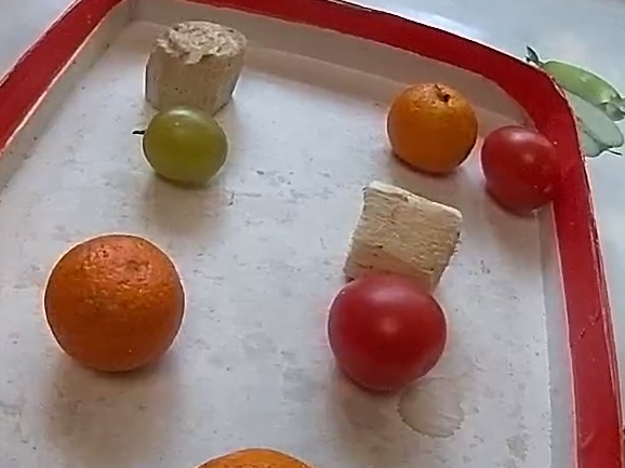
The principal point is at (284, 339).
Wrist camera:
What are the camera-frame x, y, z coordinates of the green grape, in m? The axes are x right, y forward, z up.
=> -0.023, 0.208, 0.058
